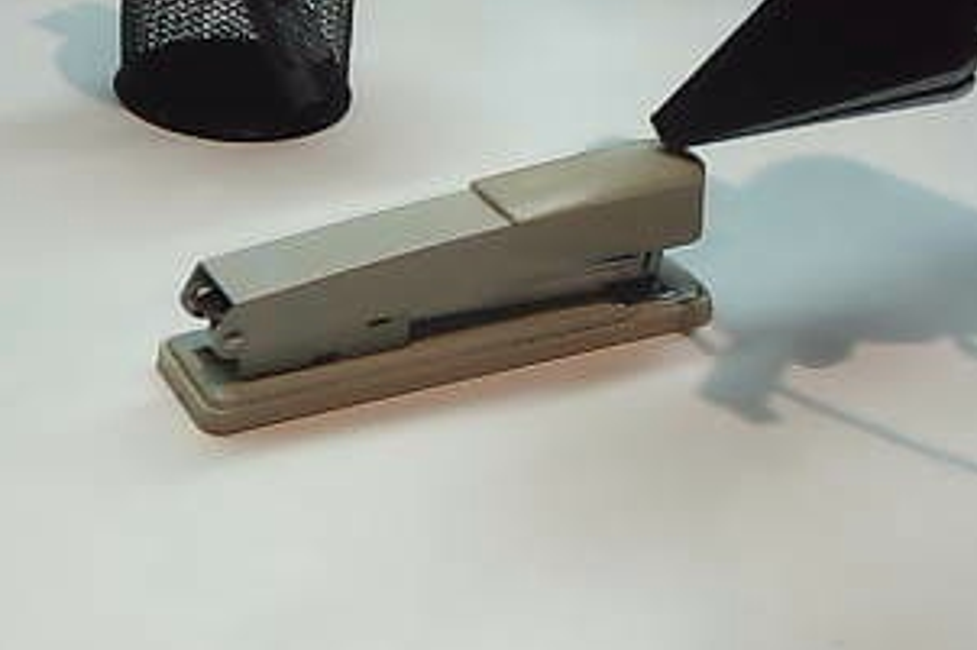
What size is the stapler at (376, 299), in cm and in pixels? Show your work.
Actual span ≈ 14.6 cm
Edge pixels: (162, 348), (699, 227)
Span in pixels = √((699 - 162)² + (348 - 227)²) = 550 px
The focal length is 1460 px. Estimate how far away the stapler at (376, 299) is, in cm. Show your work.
Distance from the camera = focal length · actual span / span in pixels = 1460 · 14.6 / 550 = 38.8 cm
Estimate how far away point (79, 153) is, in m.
0.47
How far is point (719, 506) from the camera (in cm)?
35.1
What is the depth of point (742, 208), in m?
0.48
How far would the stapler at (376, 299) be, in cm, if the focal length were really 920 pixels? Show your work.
Distance from the camera = focal length · actual span / span in pixels = 920 · 14.6 / 550 = 24.4 cm
